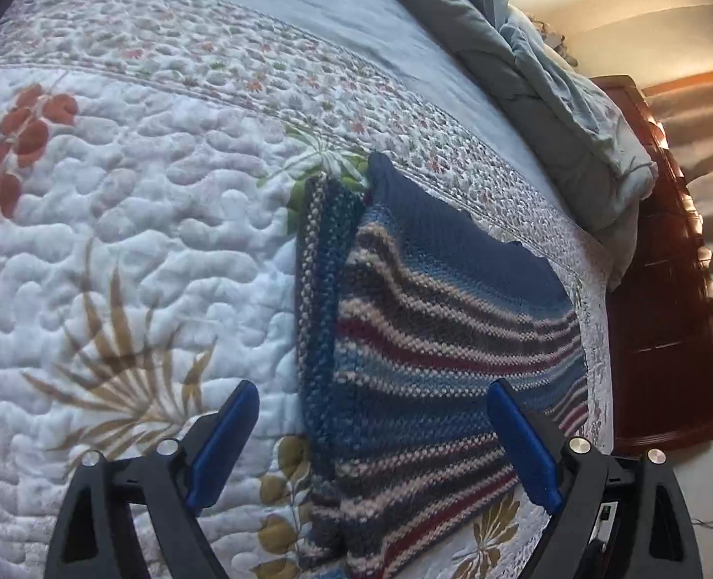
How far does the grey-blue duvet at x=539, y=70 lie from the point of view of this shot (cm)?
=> Approximately 46.7 centimeters
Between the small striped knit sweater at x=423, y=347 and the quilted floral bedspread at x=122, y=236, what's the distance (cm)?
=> Approximately 17.2 centimeters
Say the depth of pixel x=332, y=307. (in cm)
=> Approximately 14.8 centimeters
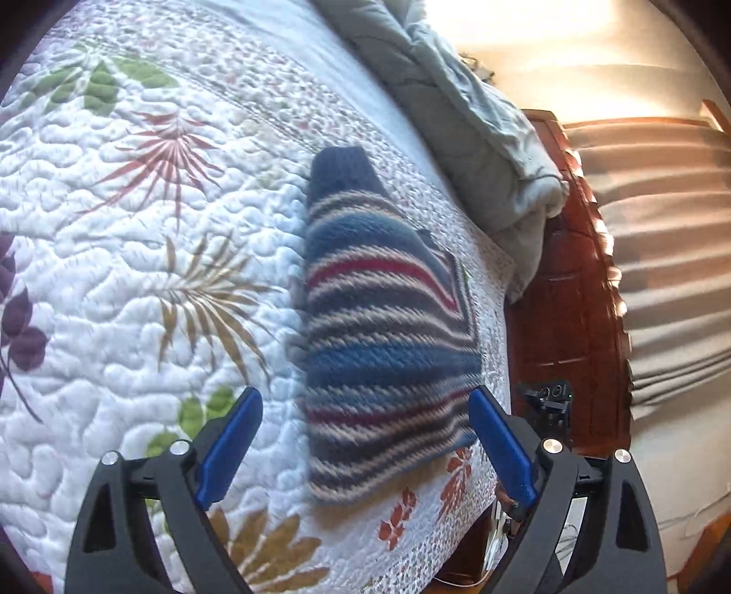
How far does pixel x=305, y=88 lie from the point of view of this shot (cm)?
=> Approximately 22.8 centimeters
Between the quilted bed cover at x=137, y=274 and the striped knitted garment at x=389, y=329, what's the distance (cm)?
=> Approximately 15.5 centimeters
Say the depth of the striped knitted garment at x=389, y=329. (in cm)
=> Approximately 17.9 centimeters
